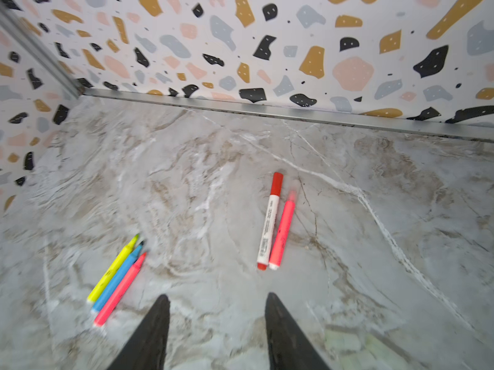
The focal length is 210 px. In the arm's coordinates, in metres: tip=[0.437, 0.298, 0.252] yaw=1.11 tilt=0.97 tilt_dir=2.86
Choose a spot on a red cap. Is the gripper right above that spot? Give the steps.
Red cap: pixel (277, 182)
Spot straight below the gripper: (257, 301)
Offset right in the image ≈ 0.049 m
Offset up in the image ≈ 0.160 m
Image right, in the arm's axes = (cos(yaw), sin(yaw)) = (cos(1.11), sin(1.11)) = (0.445, 0.896)
Image up, in the arm's axes = (-sin(yaw), cos(yaw)) = (-0.896, 0.445)
Move = offset right · image right + offset up · image up = 0.049 · (0.445, 0.896) + 0.160 · (-0.896, 0.445) = (-0.122, 0.115) m
New position = tip + move = (0.437, 0.298) + (-0.122, 0.115) = (0.315, 0.413) m
Length of the move = √((-0.122)² + 0.115²) = 0.168 m
Lined up (within 0.02 m)? 0.168 ≥ 0.02, so no
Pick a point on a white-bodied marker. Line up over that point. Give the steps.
White-bodied marker: pixel (268, 226)
Spot straight below the gripper: (257, 301)
Offset right in the image ≈ 0.027 m
Offset up in the image ≈ 0.095 m
Image right, in the arm's axes = (cos(yaw), sin(yaw)) = (cos(1.11), sin(1.11)) = (0.445, 0.896)
Image up, in the arm's axes = (-sin(yaw), cos(yaw)) = (-0.896, 0.445)
Move = offset right · image right + offset up · image up = 0.027 · (0.445, 0.896) + 0.095 · (-0.896, 0.445) = (-0.073, 0.066) m
New position = tip + move = (0.437, 0.298) + (-0.073, 0.066) = (0.364, 0.364) m
Length of the move = √((-0.073)² + 0.066²) = 0.098 m
Lined up before moving (within 0.02 m)? 0.098 ≥ 0.02, so no
